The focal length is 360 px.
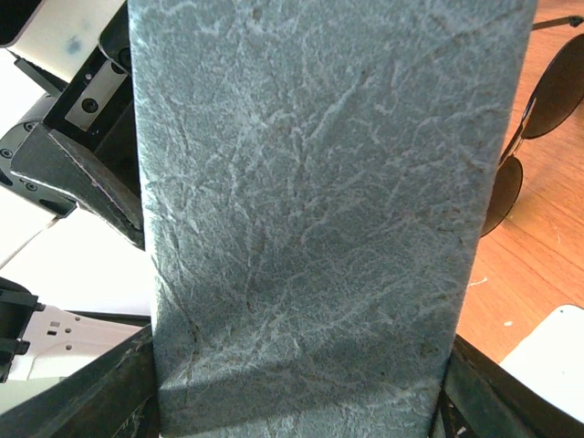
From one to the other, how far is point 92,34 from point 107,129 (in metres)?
0.038

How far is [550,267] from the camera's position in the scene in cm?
22.5

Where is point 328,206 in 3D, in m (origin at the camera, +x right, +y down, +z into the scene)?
(0.006, -0.002, 0.061)

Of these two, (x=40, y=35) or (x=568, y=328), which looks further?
(x=568, y=328)

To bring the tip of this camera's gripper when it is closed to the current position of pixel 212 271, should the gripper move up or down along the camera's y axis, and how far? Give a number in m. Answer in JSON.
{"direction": "up", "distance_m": 0.023}

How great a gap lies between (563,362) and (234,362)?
0.750 ft

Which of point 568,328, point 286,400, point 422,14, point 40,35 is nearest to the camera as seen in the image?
point 422,14

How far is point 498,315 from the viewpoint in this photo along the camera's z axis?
25.2 cm

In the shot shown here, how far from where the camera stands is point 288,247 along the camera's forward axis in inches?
2.52

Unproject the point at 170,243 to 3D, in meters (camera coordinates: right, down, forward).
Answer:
(-0.022, 0.005, 0.065)

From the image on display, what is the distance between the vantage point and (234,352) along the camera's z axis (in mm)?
71

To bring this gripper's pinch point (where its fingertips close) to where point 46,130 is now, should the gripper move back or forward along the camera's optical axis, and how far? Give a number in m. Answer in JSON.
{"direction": "forward", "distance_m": 0.024}

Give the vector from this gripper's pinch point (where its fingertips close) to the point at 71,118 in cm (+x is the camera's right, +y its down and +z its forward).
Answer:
(-9.0, -7.2, 4.6)

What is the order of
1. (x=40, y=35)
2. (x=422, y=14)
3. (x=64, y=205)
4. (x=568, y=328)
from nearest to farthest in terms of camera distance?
(x=422, y=14), (x=40, y=35), (x=568, y=328), (x=64, y=205)

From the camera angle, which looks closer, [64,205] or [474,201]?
[474,201]

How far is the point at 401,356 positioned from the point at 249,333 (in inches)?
1.20

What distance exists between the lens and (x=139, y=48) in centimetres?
5.5

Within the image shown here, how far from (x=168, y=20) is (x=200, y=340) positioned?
0.057 m

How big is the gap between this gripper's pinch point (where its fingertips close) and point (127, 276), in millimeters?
686

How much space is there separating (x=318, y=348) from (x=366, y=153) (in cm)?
3.9

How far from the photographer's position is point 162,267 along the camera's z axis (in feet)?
0.220

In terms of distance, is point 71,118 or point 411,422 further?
point 71,118

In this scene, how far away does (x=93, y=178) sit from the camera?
0.346ft

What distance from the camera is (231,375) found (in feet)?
0.237

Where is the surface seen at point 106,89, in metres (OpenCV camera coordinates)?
(-0.075, -0.051, 0.143)

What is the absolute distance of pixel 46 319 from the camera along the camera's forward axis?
1.206 feet

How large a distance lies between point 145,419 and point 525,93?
30.7 cm
